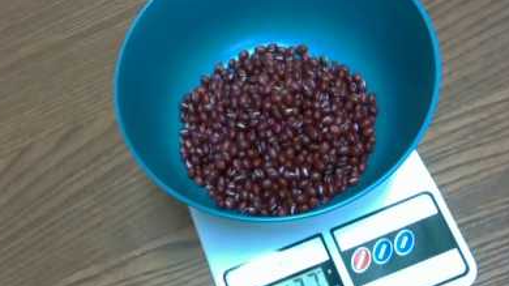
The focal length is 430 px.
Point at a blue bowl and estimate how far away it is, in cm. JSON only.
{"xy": [329, 1], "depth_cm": 26.3}
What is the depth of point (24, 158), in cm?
34.6
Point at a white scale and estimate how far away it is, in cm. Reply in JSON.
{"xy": [321, 274], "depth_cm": 26.4}
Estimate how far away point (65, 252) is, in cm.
31.3
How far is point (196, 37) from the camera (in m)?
0.278
